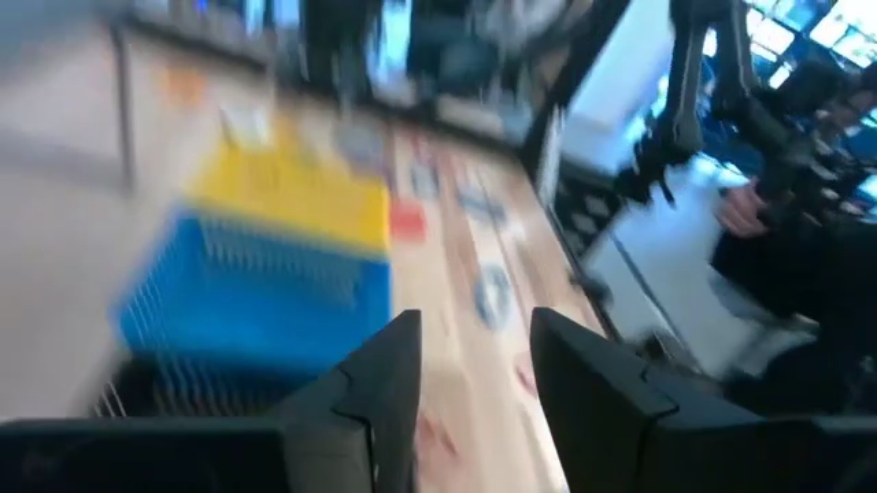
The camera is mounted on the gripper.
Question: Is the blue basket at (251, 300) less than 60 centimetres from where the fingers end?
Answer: Yes.

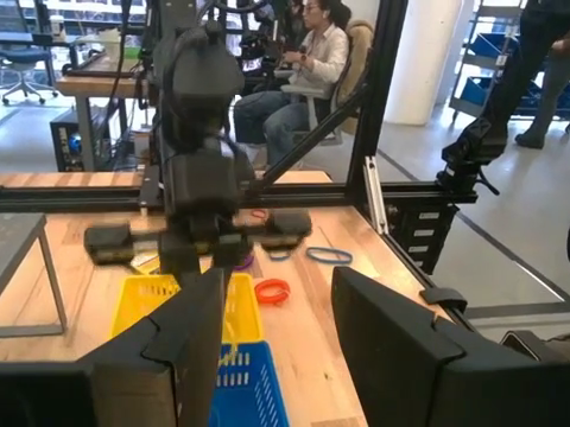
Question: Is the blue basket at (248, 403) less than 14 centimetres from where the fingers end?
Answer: No.

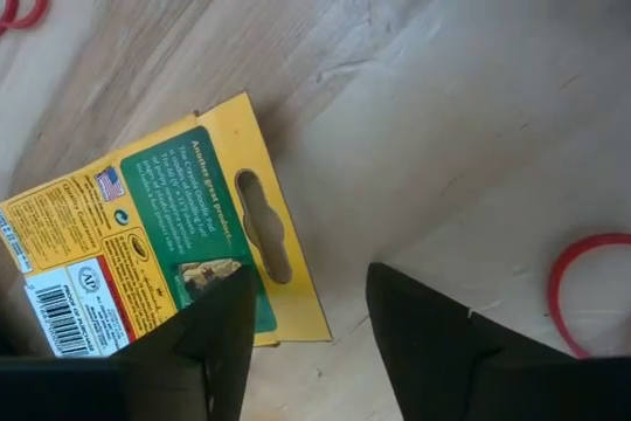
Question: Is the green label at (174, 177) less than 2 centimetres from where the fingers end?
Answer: No.

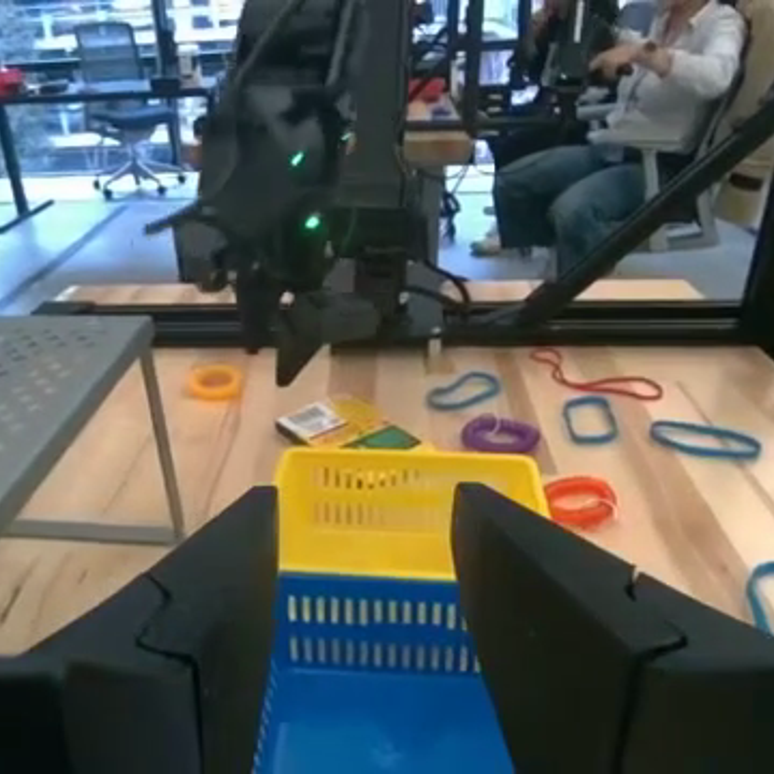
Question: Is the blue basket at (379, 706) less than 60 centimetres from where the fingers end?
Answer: Yes.

